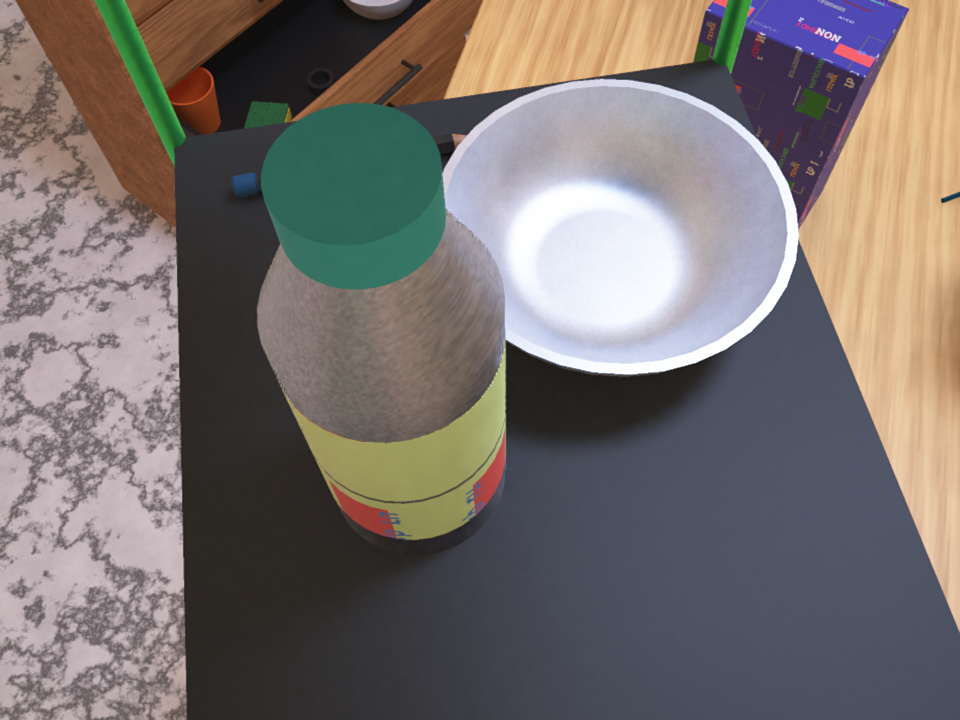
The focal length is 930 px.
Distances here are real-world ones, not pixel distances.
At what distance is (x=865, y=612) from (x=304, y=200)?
0.627 feet

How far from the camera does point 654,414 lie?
28.0cm

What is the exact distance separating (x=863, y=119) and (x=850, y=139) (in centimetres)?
2.4

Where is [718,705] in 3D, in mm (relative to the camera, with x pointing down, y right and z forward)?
(90, 62, 241)

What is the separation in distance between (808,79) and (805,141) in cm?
4.7

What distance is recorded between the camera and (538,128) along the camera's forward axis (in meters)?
0.305

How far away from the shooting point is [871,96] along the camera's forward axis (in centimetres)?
73.8

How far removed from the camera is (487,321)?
18.2 centimetres

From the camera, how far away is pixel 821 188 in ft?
2.192

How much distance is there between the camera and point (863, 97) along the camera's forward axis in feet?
1.905

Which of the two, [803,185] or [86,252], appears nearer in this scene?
[803,185]

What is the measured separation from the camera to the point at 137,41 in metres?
0.294

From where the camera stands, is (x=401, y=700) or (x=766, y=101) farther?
(x=766, y=101)

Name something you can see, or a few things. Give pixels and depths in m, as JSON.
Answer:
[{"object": "bottle", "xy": [385, 328], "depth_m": 0.167}]

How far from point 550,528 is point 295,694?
0.269 feet

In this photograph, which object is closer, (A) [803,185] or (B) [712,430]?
(B) [712,430]

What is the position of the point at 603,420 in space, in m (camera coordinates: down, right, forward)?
(0.018, 0.037, 0.280)

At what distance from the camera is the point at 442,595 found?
256 millimetres
